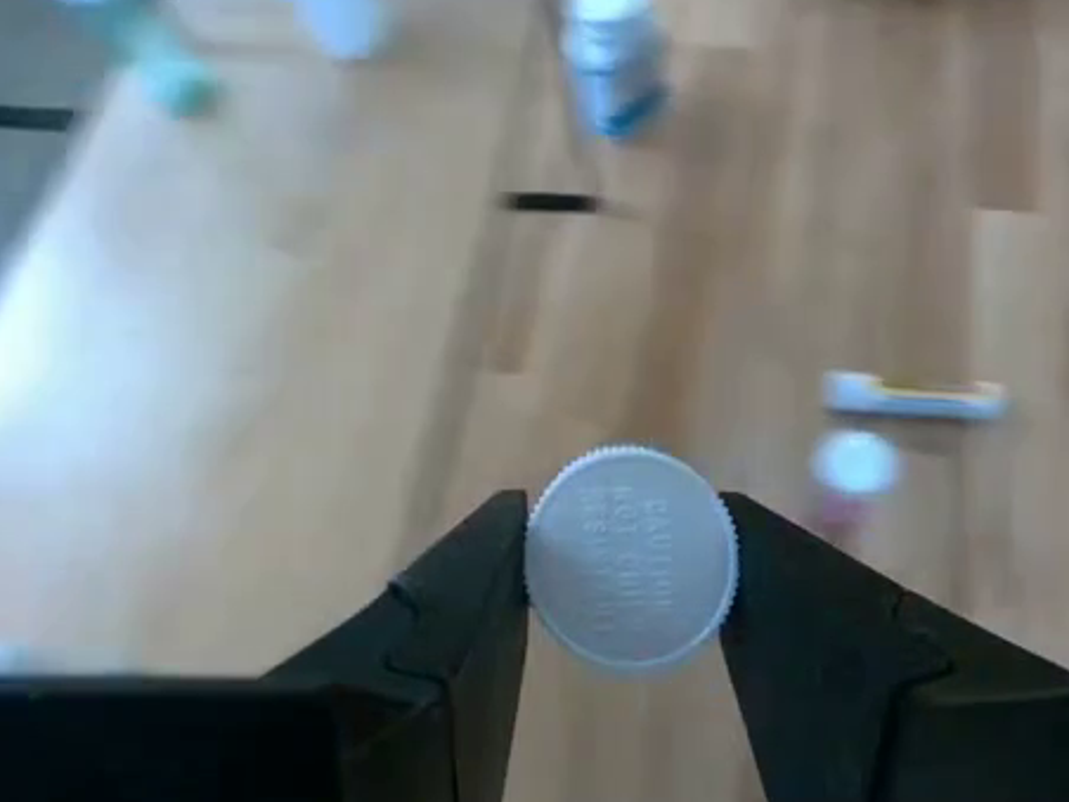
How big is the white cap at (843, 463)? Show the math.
Real size ~ 3.3 cm
Edge pixels: (812, 463), (899, 463)
Size in the image = 899 - 812 = 87 px
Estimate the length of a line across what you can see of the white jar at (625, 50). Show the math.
Real size ~ 5.4 cm
Edge pixels: (570, 65), (664, 41)
Size in the image = sqrt((664 - 570)**2 + (65 - 41)**2) = 97 px
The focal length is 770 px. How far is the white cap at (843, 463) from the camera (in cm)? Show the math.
Depth = focal length * real size / size in the image = 770 * 3.3 / 87 = 29.2 cm
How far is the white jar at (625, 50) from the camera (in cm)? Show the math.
Depth = focal length * real size / size in the image = 770 * 5.4 / 97 = 42.9 cm
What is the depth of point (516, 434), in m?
0.399
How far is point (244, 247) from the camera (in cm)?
28.4
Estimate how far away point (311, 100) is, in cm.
31.0
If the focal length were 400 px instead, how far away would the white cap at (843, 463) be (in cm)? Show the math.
Depth = focal length * real size / size in the image = 400 * 3.3 / 87 = 15.2 cm
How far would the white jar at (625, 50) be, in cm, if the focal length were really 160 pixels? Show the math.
Depth = focal length * real size / size in the image = 160 * 5.4 / 97 = 8.9 cm
